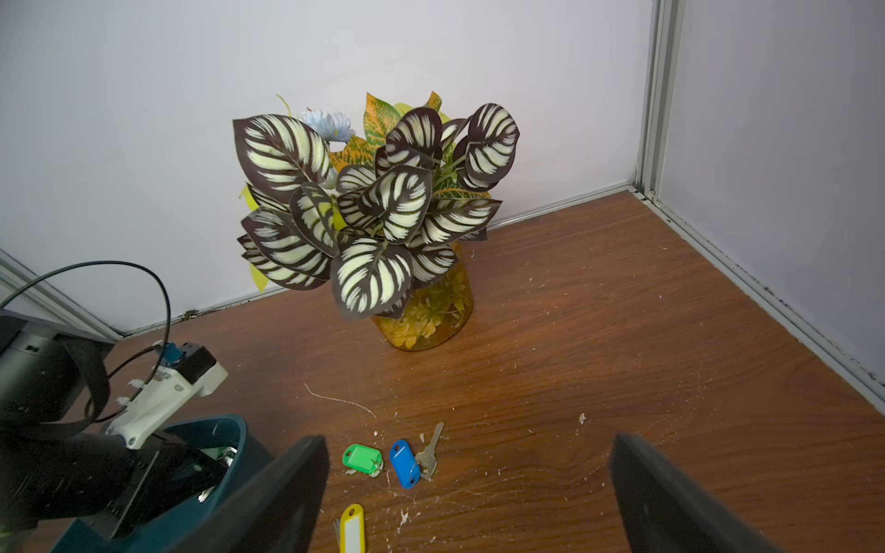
(1) How far must the fingertips go to be at the green-tagged key?
(A) 176 millimetres
(B) 291 millimetres
Solution: B
(2) What's the horizontal offset of the potted plant from the tool tip in this view?
(A) left by 56 millimetres
(B) right by 56 millimetres
Solution: A
(3) How far up or down in the gripper frame must the TCP shift to be aligned with the potted plant?
(A) down by 25 millimetres
(B) up by 25 millimetres
Solution: B
